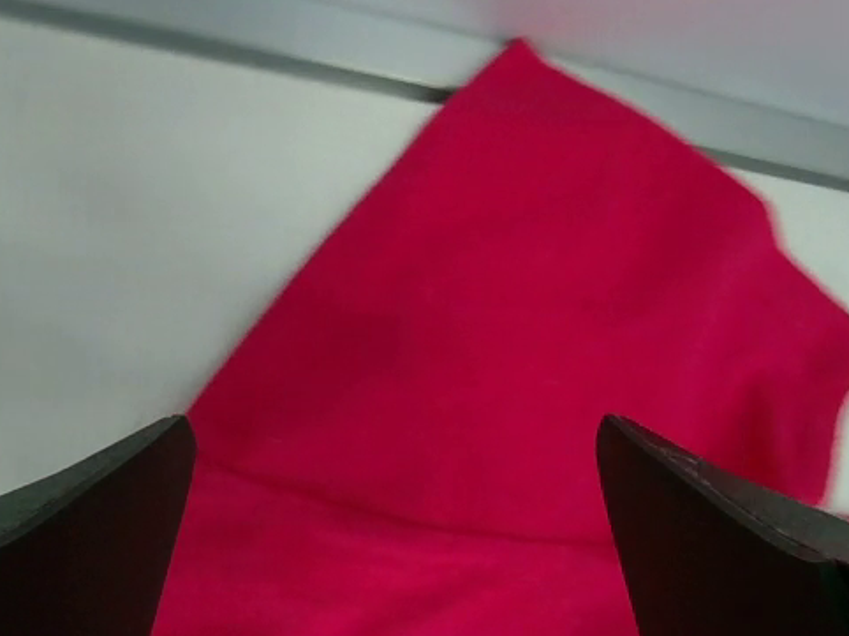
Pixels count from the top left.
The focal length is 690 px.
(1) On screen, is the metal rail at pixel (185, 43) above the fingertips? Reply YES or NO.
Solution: YES.
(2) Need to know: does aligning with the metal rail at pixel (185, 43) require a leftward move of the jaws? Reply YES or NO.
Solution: YES.
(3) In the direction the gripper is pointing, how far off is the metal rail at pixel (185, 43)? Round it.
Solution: About 14 cm.
